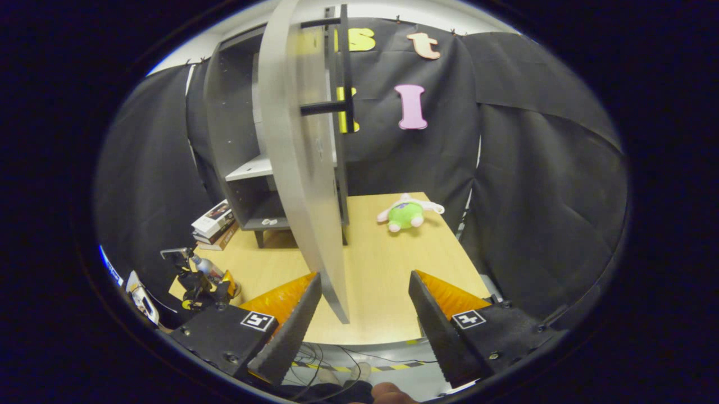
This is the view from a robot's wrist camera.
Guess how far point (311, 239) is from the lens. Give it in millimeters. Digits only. 131
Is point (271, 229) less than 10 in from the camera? No.
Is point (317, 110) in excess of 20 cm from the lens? No.
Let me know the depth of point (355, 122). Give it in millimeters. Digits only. 820
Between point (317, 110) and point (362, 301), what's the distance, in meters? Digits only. 0.48
